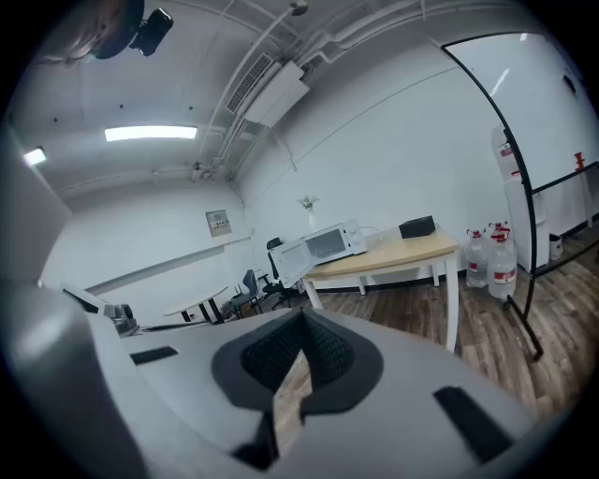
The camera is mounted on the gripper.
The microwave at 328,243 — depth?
The distance between the lens and the microwave at 328,243 is 1.07 m.
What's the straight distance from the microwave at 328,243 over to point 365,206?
Point 365,206 lies at a distance from the microwave at 328,243 of about 0.88 m.
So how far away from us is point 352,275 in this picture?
The camera depth at point 352,275 is 0.79 m.
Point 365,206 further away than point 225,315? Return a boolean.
false
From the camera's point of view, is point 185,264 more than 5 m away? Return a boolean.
false
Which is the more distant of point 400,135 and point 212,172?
For point 400,135 versus point 212,172, the deeper object is point 212,172.
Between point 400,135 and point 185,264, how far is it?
Point 185,264 and point 400,135 are 3.76 m apart.
